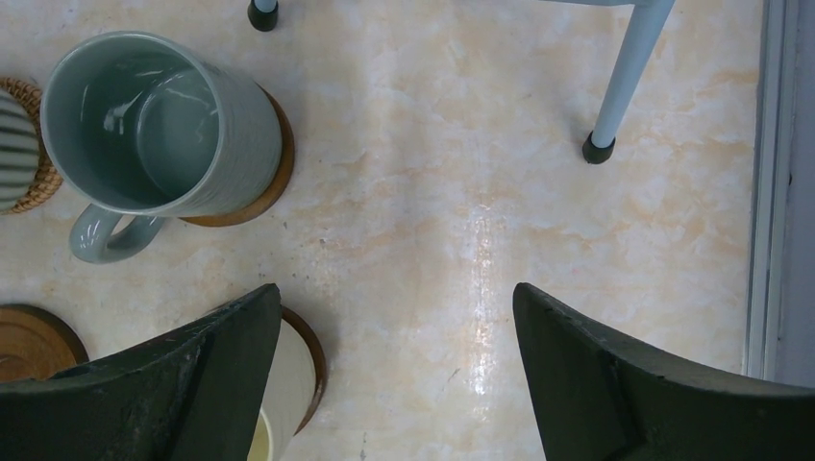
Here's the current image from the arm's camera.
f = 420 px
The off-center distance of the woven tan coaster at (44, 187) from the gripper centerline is 25.7 centimeters left.
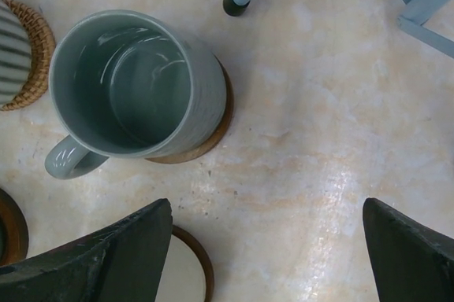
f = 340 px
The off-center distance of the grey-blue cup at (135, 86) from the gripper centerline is 11.4 centimeters left.
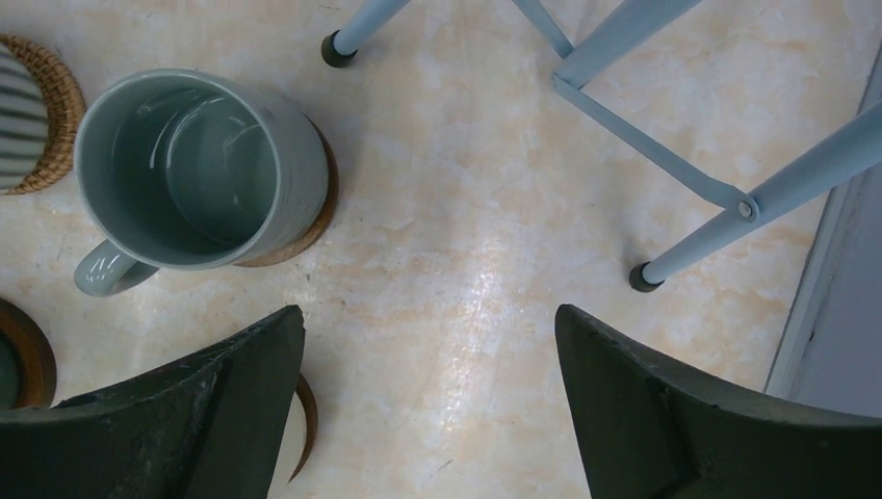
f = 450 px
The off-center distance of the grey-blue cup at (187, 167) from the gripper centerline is 15.1 centimeters left.
